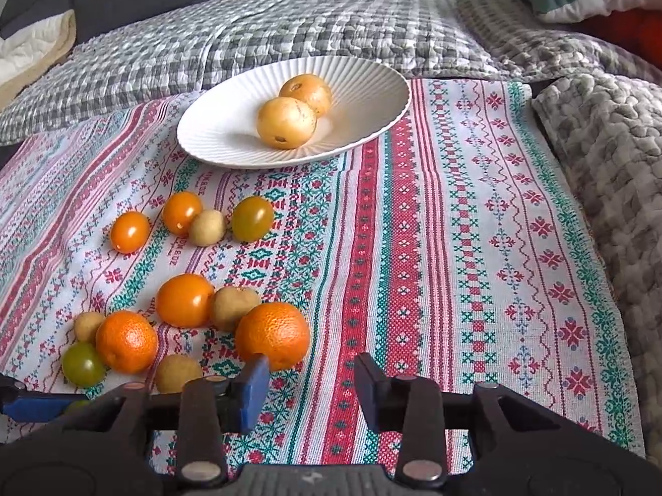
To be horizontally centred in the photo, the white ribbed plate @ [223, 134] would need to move right.
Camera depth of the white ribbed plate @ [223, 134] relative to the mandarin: farther.
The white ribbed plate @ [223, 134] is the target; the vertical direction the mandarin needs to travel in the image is up.
